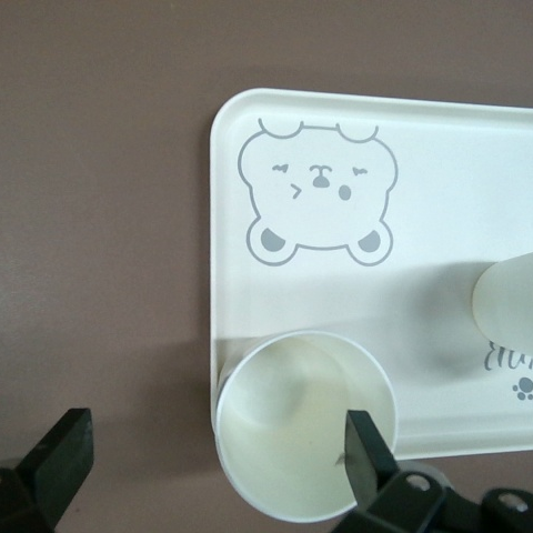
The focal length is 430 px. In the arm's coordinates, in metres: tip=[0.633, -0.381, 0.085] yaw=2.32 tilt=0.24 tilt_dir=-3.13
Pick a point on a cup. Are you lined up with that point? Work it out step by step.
Cup: pixel (288, 393)
Going straight down, the gripper lands at: (204, 393)
Error right in the picture: about 0.050 m
Error up in the picture: about -0.004 m
Picture right, in the arm's axes = (cos(yaw), sin(yaw)) = (cos(2.32), sin(2.32)) = (-0.681, 0.732)
Picture up, in the arm's axes = (-sin(yaw), cos(yaw)) = (-0.732, -0.681)
Move = error right * picture right + error up * picture up = 0.050 * (-0.681, 0.732) + (-0.004) * (-0.732, -0.681) = (-0.031, 0.039) m
Target = tip + move = (0.633, -0.381) + (-0.031, 0.039) = (0.602, -0.342) m
Length of the move = sqrt((-0.031)^2 + 0.039^2) = 0.050 m
Lined up (within 0.02 m)? 0.050 >= 0.02, so no
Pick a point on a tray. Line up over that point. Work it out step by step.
Tray: pixel (361, 211)
Going straight down, the gripper lands at: (204, 393)
Error right in the picture: about 0.099 m
Error up in the picture: about 0.107 m
Picture right, in the arm's axes = (cos(yaw), sin(yaw)) = (cos(2.32), sin(2.32)) = (-0.681, 0.732)
Picture up, in the arm's axes = (-sin(yaw), cos(yaw)) = (-0.732, -0.681)
Move = error right * picture right + error up * picture up = 0.099 * (-0.681, 0.732) + 0.107 * (-0.732, -0.681) = (-0.146, 0.000) m
Target = tip + move = (0.633, -0.381) + (-0.146, 0.000) = (0.487, -0.381) m
Length of the move = sqrt((-0.146)^2 + 0.000^2) = 0.146 m
Lined up before moving (within 0.02 m)? 0.146 >= 0.02, so no
